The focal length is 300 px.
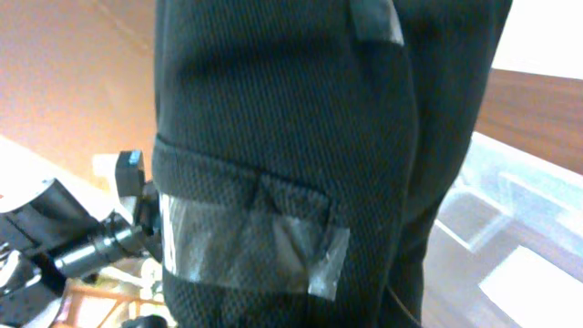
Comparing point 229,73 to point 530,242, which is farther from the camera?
point 530,242

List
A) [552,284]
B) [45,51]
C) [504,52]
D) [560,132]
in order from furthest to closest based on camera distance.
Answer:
1. [45,51]
2. [504,52]
3. [560,132]
4. [552,284]

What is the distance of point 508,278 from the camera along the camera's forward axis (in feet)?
1.114

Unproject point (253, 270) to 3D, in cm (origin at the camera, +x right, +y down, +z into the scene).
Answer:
(-0.8, 2.6, 7.0)

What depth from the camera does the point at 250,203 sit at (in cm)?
7.1

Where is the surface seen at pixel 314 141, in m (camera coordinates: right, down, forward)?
(0.006, -0.005, 0.072)

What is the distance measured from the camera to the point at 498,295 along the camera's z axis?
1.105 feet

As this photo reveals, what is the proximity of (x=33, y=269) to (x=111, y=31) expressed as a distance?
0.583 m

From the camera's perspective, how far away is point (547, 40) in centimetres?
43.5

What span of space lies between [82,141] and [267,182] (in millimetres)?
860

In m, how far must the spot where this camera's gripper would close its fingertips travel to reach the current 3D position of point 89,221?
0.355

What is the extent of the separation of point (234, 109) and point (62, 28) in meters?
0.824

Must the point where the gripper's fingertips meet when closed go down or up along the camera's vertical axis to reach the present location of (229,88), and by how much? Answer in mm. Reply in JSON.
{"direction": "up", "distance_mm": 53}

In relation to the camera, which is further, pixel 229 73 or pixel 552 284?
pixel 552 284

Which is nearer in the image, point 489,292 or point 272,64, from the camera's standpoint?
point 272,64

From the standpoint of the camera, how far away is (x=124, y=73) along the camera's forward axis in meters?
0.736

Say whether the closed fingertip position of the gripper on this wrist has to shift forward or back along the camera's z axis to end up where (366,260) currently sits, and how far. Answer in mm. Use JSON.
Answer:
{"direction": "back", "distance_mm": 23}

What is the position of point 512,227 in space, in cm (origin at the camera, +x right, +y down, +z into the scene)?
(28.0, 8.1, 36.6)

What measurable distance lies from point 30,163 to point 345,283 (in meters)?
0.924

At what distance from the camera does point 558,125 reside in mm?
406

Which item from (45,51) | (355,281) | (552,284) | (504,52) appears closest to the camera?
(355,281)

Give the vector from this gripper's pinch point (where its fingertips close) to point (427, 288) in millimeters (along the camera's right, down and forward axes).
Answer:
(183, 130, 292)

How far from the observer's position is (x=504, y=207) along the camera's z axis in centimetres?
38.5

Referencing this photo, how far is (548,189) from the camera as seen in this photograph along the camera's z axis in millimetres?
283

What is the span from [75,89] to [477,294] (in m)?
0.893

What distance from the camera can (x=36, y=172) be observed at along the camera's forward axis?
73.3cm

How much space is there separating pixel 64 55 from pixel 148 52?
0.597 ft
